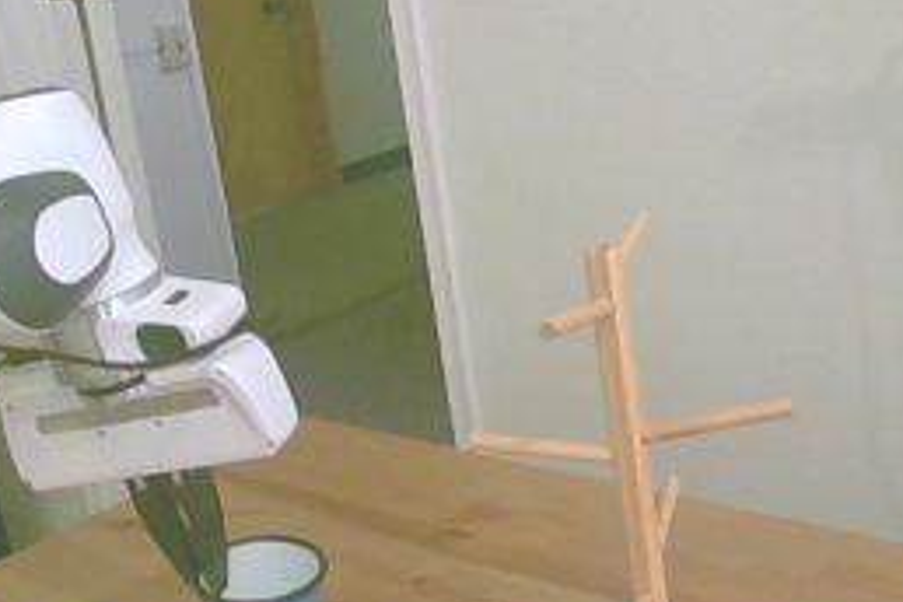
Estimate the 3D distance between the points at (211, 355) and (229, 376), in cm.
1.6
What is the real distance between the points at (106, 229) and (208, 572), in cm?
25.2
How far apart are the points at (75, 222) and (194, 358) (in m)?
0.115
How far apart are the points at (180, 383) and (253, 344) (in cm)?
5.1
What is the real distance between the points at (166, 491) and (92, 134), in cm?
24.0
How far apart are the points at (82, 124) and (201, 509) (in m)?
0.259
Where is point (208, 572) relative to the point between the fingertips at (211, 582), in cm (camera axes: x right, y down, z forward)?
0.1, -1.1, -1.7
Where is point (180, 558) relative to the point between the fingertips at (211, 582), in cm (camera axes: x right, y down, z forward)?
-1.8, -2.0, -1.4
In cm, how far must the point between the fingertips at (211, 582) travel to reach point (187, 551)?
3.2
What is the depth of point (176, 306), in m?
0.846
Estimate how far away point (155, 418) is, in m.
0.871
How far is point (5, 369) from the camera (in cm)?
90.7
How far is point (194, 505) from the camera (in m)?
0.897
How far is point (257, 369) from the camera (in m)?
0.852
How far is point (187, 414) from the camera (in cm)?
86.4
